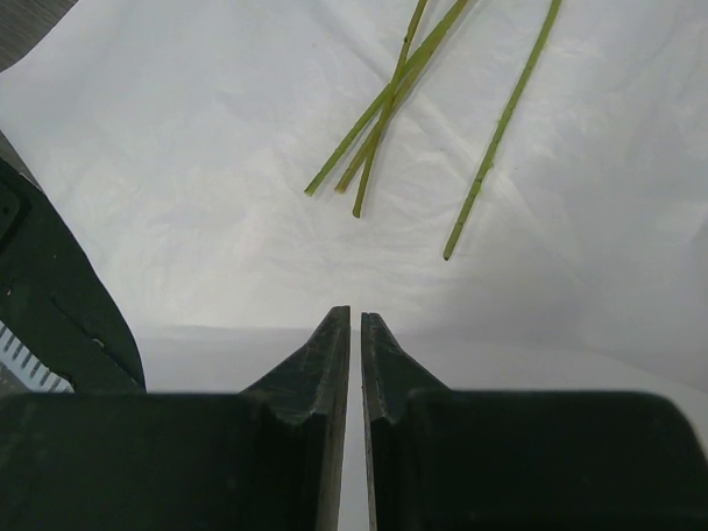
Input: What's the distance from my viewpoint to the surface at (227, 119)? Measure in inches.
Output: 12.8 in
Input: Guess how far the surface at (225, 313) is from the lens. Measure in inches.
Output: 12.6 in
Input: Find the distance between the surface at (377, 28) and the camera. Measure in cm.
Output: 30.3 cm
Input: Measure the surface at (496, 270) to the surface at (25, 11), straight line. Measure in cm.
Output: 42.5 cm
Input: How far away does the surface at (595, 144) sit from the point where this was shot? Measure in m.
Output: 0.266 m
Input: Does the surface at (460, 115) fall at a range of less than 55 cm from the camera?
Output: yes
